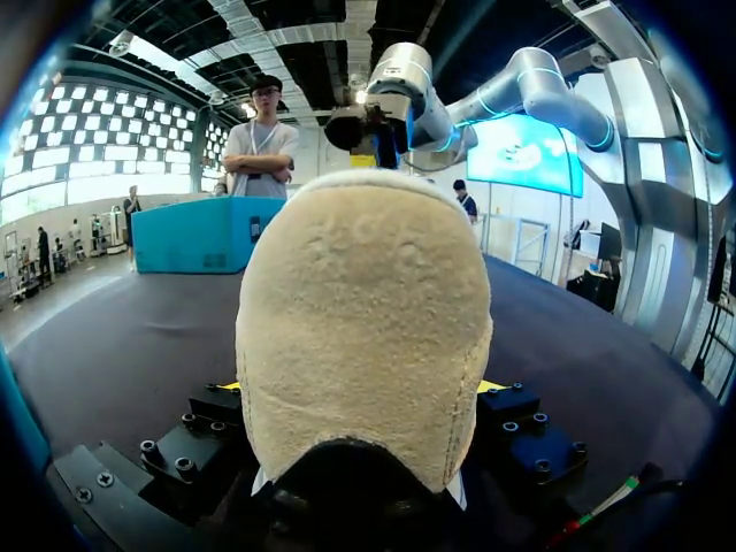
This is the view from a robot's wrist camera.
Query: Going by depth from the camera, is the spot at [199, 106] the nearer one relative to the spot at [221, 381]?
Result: no
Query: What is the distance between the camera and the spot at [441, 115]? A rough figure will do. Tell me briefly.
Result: Depth: 34 centimetres.
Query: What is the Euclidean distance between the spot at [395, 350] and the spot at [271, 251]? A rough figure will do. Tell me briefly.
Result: Approximately 4 centimetres.
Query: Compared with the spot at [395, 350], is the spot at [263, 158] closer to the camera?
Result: no
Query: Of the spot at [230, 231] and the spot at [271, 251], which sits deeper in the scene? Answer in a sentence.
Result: The spot at [230, 231] is the more distant one.
